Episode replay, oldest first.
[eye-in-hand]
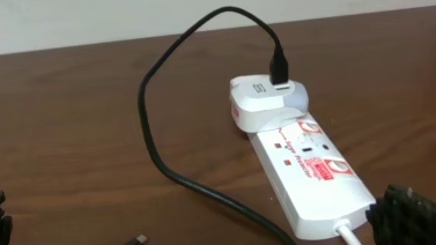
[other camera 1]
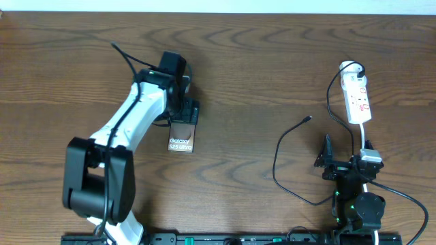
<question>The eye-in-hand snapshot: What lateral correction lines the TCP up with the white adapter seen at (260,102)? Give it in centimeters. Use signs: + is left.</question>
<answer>-7.0</answer>
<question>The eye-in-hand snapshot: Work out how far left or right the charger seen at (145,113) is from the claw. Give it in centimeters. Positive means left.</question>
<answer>+4.3</answer>
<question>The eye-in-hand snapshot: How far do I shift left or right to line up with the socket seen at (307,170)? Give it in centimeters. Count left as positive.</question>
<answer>-10.1</answer>
